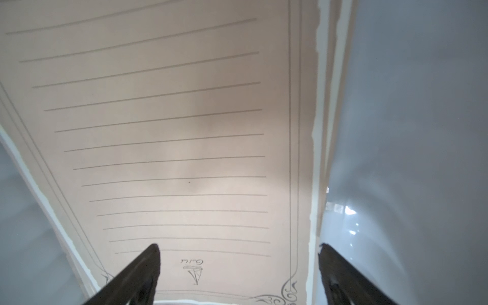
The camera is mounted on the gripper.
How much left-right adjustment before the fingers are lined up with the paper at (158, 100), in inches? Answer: Looks like 1.8 inches left.
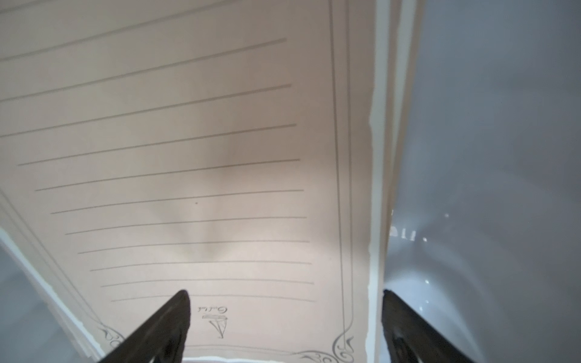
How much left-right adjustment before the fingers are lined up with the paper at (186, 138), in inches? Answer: Looks like 1.5 inches left.
